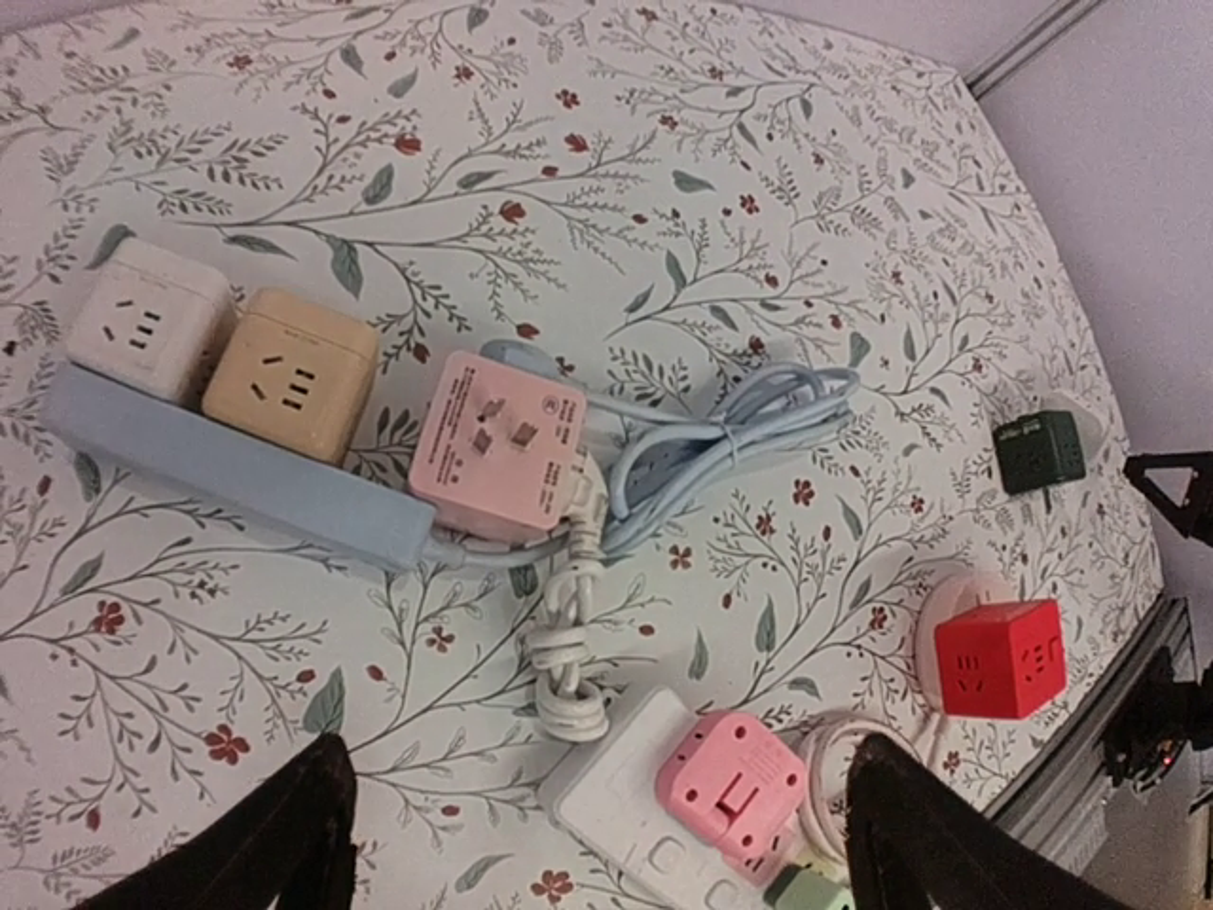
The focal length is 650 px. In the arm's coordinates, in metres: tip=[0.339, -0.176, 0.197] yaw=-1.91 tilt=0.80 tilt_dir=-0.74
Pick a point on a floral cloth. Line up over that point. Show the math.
Floral cloth: pixel (685, 194)
Going straight down, the gripper lands at: (435, 680)
Error right in the picture ≈ 0.136 m
Error up in the picture ≈ 0.294 m
Picture right, in the arm's axes = (cos(yaw), sin(yaw)) = (cos(-1.91), sin(-1.91)) = (-0.333, -0.943)
Picture up, in the arm's axes = (-sin(yaw), cos(yaw)) = (0.943, -0.333)
Move = error right · picture right + error up · picture up = 0.136 · (-0.333, -0.943) + 0.294 · (0.943, -0.333) = (0.232, -0.226) m
New position = tip + move = (0.339, -0.176) + (0.232, -0.226) = (0.571, -0.402) m
Distance to move = √(0.232² + (-0.226)²) = 0.324 m
Already lined up (within 0.02 m)? 0.324 ≥ 0.02, so no
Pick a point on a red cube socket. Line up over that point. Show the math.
Red cube socket: pixel (999, 653)
Going straight down, the gripper lands at: (435, 680)
Error right in the picture ≈ 0.286 m
Error up in the picture ≈ 0.000 m
Picture right, in the arm's axes = (cos(yaw), sin(yaw)) = (cos(-1.91), sin(-1.91)) = (-0.333, -0.943)
Picture up, in the arm's axes = (-sin(yaw), cos(yaw)) = (0.943, -0.333)
Move = error right · picture right + error up · picture up = 0.286 · (-0.333, -0.943) + 0.000 · (0.943, -0.333) = (-0.095, -0.270) m
New position = tip + move = (0.339, -0.176) + (-0.095, -0.270) = (0.244, -0.446) m
Distance to move = √((-0.095)² + (-0.270)²) = 0.286 m
Already lined up (within 0.02 m)? 0.286 ≥ 0.02, so no
